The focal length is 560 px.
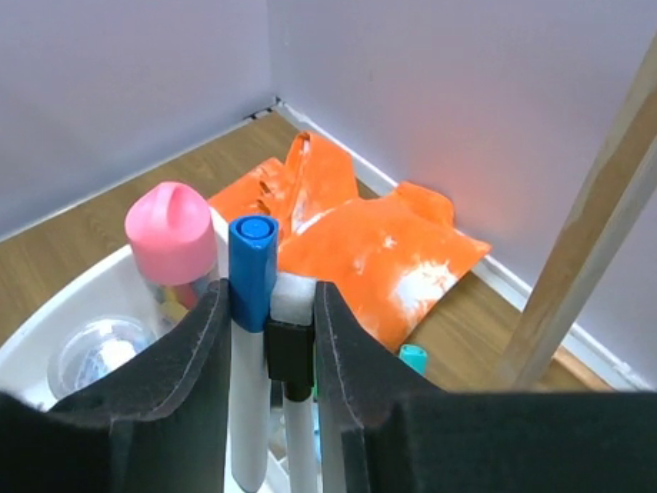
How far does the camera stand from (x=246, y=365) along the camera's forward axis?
15.4 centimetres

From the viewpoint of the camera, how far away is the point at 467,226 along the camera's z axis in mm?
691

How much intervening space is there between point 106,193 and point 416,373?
0.731 metres

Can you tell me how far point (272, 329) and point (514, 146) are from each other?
1.611 ft

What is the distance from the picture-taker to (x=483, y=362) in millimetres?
585

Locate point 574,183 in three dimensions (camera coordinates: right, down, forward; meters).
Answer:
(0.232, -0.060, 0.539)

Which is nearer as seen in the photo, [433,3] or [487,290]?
[433,3]

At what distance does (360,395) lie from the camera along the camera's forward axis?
7.8 centimetres

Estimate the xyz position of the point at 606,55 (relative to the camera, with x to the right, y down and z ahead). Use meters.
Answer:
(0.224, -0.155, 0.455)

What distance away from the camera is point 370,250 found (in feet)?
1.968

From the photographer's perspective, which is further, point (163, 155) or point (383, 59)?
point (163, 155)

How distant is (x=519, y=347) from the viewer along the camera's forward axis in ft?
1.139

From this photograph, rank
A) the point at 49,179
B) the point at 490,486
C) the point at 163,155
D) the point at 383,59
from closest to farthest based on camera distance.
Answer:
1. the point at 490,486
2. the point at 383,59
3. the point at 49,179
4. the point at 163,155

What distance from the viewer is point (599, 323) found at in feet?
1.967

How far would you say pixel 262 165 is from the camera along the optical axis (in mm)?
716

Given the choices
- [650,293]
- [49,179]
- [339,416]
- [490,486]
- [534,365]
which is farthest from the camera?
[49,179]

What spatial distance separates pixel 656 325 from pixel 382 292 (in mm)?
258

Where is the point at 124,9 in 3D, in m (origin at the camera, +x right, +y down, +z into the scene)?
(-0.250, -0.291, 0.661)

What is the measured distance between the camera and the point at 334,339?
0.341 feet

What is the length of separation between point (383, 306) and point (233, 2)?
0.474 metres

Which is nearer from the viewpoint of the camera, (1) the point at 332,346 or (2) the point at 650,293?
(1) the point at 332,346

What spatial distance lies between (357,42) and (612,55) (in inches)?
12.58

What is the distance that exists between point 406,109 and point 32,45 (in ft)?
1.461
